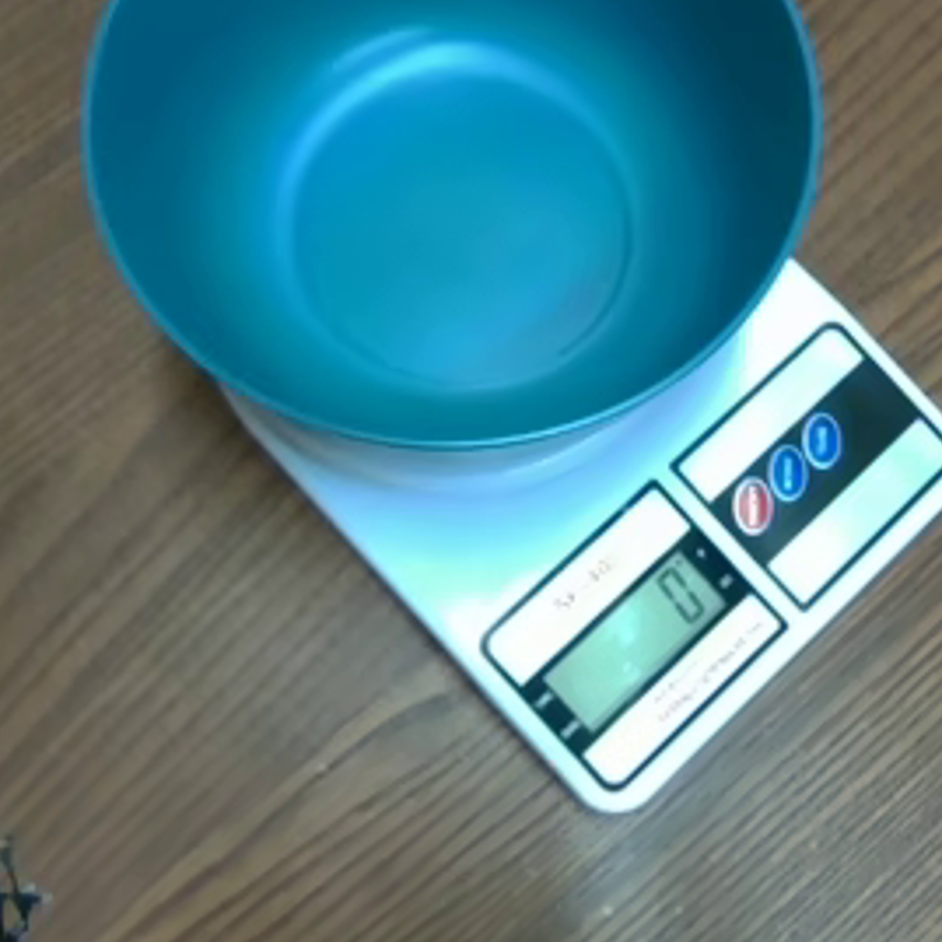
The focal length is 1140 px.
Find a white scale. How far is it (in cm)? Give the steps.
Pixel: (621, 562)
Opposite edges: (422, 619), (811, 276)
Apparent size = √((811 − 422)² + (619 − 276)²) = 519 px
Actual size ≈ 15.1 cm
Distance = focal length × actual size ÷ apparent size = 1140 × 15.1 ÷ 519 = 33.2 cm
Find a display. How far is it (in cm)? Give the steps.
Pixel: (646, 632)
Opposite edges: (569, 704), (701, 579)
Apparent size = √((701 − 569)² + (704 − 579)²) = 182 px
Actual size ≈ 5.0 cm
Distance = focal length × actual size ÷ apparent size = 1140 × 5.0 ÷ 182 = 31.3 cm
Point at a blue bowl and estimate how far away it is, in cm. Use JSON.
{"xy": [453, 113], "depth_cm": 32.3}
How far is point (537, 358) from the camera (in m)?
0.307
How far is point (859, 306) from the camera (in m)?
0.359
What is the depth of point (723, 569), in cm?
31.6
